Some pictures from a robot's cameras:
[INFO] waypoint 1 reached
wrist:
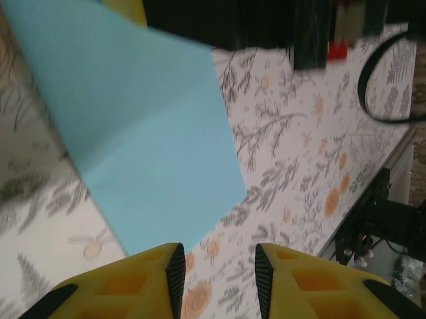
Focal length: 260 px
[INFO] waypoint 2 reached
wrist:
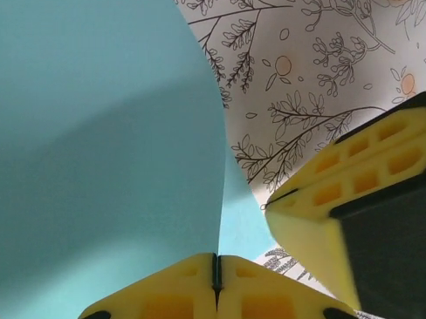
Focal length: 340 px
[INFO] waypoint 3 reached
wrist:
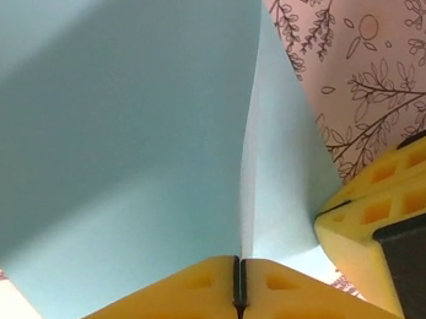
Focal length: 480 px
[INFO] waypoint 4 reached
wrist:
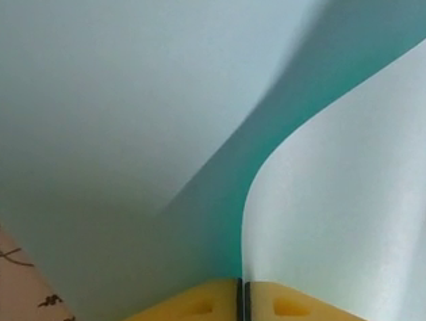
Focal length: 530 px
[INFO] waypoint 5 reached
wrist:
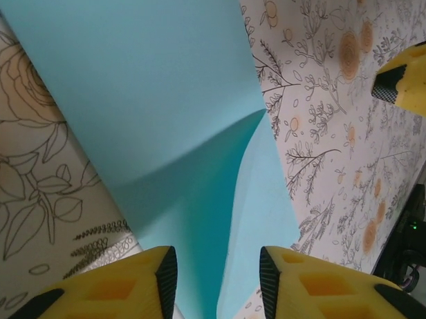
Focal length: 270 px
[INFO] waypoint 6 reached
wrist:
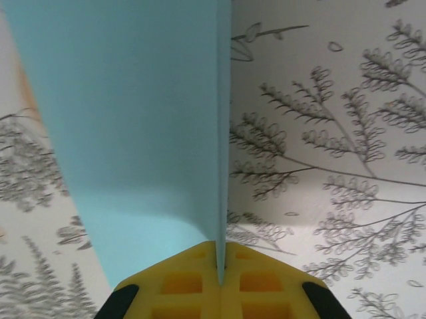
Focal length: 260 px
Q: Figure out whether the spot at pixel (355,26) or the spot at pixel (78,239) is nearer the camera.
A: the spot at pixel (355,26)
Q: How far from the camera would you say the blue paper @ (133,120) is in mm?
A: 98 mm
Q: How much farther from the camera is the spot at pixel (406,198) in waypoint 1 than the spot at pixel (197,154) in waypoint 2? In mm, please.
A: 510 mm
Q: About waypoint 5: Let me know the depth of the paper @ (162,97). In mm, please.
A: 110 mm
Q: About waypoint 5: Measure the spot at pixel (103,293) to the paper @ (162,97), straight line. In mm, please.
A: 73 mm
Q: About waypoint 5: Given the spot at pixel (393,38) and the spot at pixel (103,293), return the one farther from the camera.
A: the spot at pixel (393,38)
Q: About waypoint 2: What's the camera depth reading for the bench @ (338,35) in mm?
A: 165 mm
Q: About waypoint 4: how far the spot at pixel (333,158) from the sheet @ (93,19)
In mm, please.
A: 52 mm
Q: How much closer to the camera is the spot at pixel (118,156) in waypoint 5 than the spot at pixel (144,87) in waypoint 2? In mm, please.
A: 22 mm
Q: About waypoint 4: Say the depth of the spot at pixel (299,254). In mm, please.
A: 103 mm
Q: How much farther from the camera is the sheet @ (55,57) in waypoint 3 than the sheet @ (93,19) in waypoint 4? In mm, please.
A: 40 mm
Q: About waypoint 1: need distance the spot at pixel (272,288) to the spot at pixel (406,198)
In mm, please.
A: 745 mm
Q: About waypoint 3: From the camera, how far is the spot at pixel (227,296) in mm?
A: 77 mm
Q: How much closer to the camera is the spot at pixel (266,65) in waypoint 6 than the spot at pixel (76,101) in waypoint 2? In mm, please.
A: 29 mm
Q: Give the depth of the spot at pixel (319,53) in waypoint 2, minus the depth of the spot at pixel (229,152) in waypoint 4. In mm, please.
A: 70 mm
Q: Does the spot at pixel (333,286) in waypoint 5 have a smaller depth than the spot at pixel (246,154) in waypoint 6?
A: yes
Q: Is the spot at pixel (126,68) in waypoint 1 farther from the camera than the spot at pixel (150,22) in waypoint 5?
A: yes
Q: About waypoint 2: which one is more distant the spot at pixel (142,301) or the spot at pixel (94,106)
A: the spot at pixel (94,106)
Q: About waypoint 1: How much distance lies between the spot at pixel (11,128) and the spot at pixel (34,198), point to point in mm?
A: 31 mm
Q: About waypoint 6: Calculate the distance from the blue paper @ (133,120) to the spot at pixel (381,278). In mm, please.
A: 118 mm
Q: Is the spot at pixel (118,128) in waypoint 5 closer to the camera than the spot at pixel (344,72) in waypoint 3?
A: yes
